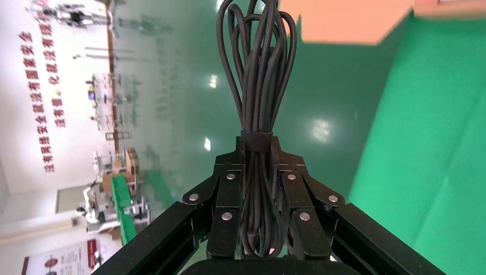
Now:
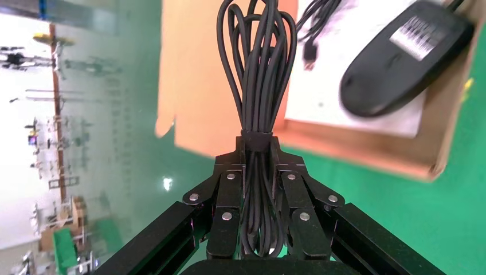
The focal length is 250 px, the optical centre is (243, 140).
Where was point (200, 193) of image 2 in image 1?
on the gripper
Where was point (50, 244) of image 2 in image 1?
[109, 186]
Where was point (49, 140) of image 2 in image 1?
[105, 95]
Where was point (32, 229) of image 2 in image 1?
[94, 172]
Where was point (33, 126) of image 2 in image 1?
[92, 82]
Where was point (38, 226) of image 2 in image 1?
[99, 171]
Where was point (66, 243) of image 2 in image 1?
[122, 187]
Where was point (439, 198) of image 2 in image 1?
out of view
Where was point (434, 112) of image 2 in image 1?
out of view
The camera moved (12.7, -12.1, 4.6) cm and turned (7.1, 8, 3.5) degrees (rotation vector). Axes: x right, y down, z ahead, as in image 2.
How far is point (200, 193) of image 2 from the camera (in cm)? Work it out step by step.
In image 1: it moves with the camera, so can't triangulate
Depth ≈ 11.1 cm
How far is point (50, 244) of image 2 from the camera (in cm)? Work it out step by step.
In image 1: (109, 186)
Lens distortion: small
With the camera's turn undone = (109, 186) rotated by (-7.1, -8, -3.5) degrees = (59, 235)
Shift in x = 59 - 50 = 9 px, too small to triangulate
Depth ≈ 470.7 cm
